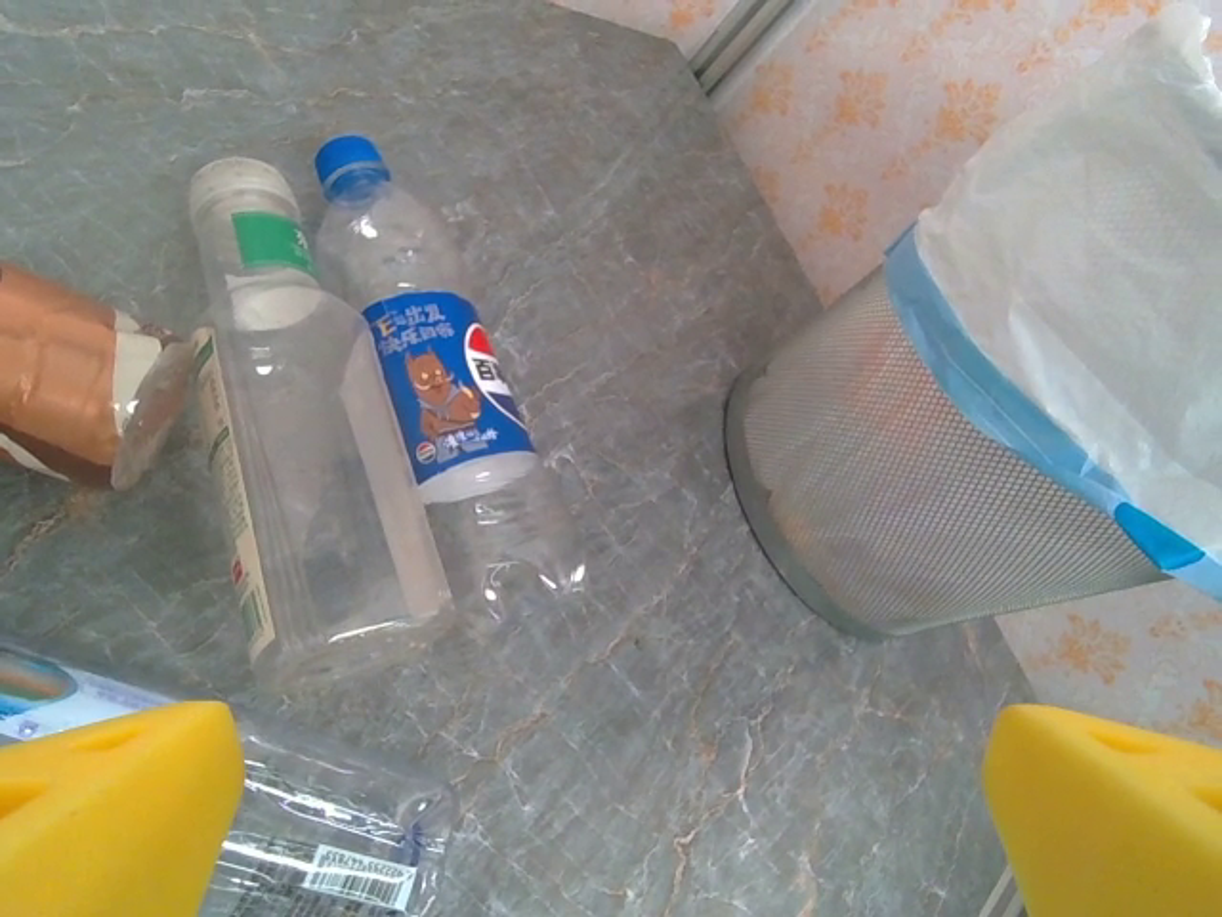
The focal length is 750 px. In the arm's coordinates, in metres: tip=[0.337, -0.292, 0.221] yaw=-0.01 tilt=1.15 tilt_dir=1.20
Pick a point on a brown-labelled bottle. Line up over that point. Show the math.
Brown-labelled bottle: pixel (67, 392)
Where the gripper would land: (258, 845)
Error right in the picture ~ -0.081 m
Error up in the picture ~ 0.108 m
Picture right, in the arm's axes = (cos(yaw), sin(yaw)) = (cos(-0.01), sin(-0.01)) = (1.000, -0.010)
Picture up, in the arm's axes = (-sin(yaw), cos(yaw)) = (0.010, 1.000)
Move = error right * picture right + error up * picture up = -0.081 * (1.000, -0.010) + 0.108 * (0.010, 1.000) = (-0.080, 0.109) m
Goal = tip + move = (0.337, -0.292) + (-0.080, 0.109) = (0.257, -0.183) m
Distance to move = sqrt((-0.080)**2 + 0.109**2) = 0.135 m
Lined up to begin with (within 0.02 m)? 0.135 >= 0.02, so no
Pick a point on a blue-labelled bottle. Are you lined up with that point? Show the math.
Blue-labelled bottle: pixel (449, 392)
Where the gripper would land: (258, 845)
Error right in the picture ~ 0.032 m
Error up in the picture ~ 0.162 m
Picture right, in the arm's axes = (cos(yaw), sin(yaw)) = (cos(-0.01), sin(-0.01)) = (1.000, -0.010)
Picture up, in the arm's axes = (-sin(yaw), cos(yaw)) = (0.010, 1.000)
Move = error right * picture right + error up * picture up = 0.032 * (1.000, -0.010) + 0.162 * (0.010, 1.000) = (0.034, 0.162) m
Goal = tip + move = (0.337, -0.292) + (0.034, 0.162) = (0.371, -0.130) m
Distance to move = sqrt(0.034**2 + 0.162**2) = 0.166 m
Lined up (within 0.02 m)? 0.166 >= 0.02, so no
